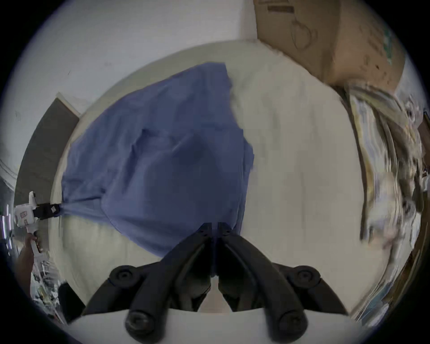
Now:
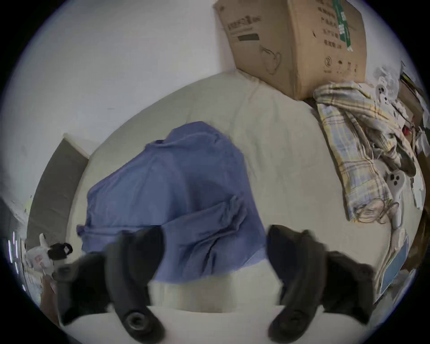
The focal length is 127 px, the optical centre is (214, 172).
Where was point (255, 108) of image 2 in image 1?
[275, 77]
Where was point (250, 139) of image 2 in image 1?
[265, 108]
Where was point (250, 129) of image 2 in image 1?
[266, 97]
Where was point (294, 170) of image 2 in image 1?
[318, 163]
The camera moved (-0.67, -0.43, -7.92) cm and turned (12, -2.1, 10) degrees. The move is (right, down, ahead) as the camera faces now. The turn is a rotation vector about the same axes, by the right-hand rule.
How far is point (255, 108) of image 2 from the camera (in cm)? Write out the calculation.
In image 1: (275, 77)
Lens distortion: too large to triangulate
Estimated depth ≈ 33.7 cm
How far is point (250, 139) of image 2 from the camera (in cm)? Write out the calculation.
In image 1: (265, 108)
Lens distortion: too large to triangulate
Estimated depth ≈ 28.0 cm
